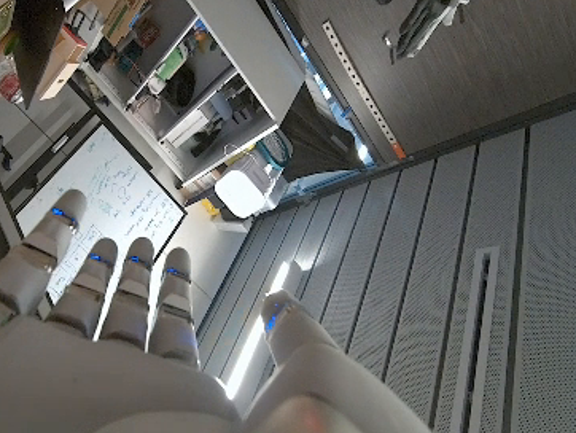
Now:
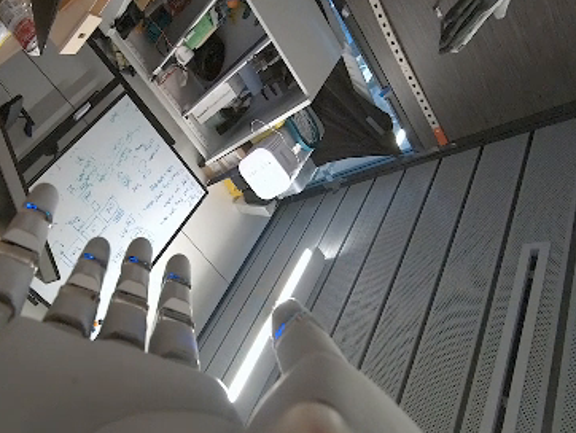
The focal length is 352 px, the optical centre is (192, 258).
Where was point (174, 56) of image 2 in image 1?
[146, 87]
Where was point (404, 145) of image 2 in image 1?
[367, 160]
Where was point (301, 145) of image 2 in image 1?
[272, 165]
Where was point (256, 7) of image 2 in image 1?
[222, 41]
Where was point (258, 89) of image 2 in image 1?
[229, 115]
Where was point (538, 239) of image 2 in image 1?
[489, 244]
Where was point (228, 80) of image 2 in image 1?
[200, 107]
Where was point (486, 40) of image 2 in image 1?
[430, 63]
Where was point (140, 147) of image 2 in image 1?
[118, 174]
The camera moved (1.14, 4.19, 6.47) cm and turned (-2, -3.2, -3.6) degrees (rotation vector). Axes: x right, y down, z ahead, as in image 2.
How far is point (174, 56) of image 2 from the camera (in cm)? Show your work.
In image 1: (146, 87)
Lens distortion: small, but non-square pixels can throw off triangulation
Depth by eye ~ 213.4 cm
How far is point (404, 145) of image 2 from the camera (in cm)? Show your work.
In image 1: (367, 160)
Lens distortion: small, but non-square pixels can throw off triangulation
Depth by eye ~ 220.8 cm
